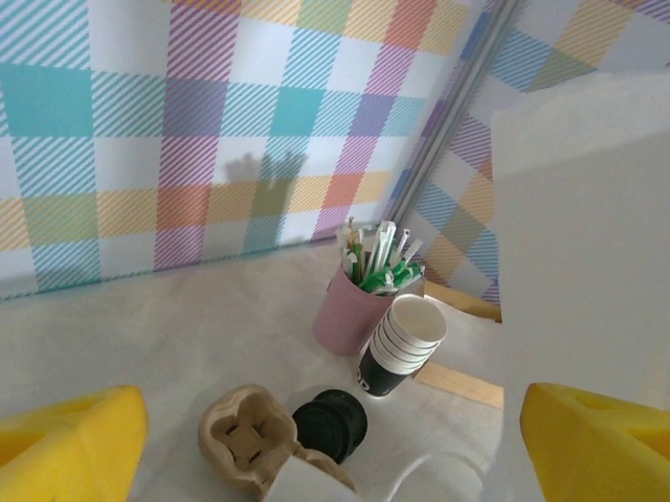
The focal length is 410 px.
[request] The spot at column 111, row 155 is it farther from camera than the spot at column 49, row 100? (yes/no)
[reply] Yes.
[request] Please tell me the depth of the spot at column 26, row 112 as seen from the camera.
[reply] 47.2 centimeters.
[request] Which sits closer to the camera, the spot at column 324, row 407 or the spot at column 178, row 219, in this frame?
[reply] The spot at column 324, row 407.
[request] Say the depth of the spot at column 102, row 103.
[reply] 51.0 centimeters.
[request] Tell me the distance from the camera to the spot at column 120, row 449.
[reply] 8.4 centimeters.
